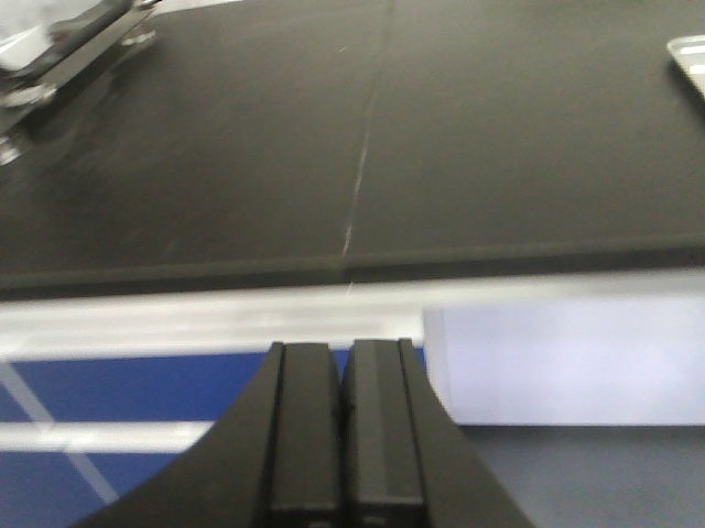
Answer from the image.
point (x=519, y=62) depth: 54 centimeters
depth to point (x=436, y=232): 36 centimeters
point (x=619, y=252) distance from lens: 32 centimeters
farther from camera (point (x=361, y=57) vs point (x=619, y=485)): Point (x=619, y=485)
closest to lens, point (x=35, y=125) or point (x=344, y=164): Point (x=344, y=164)
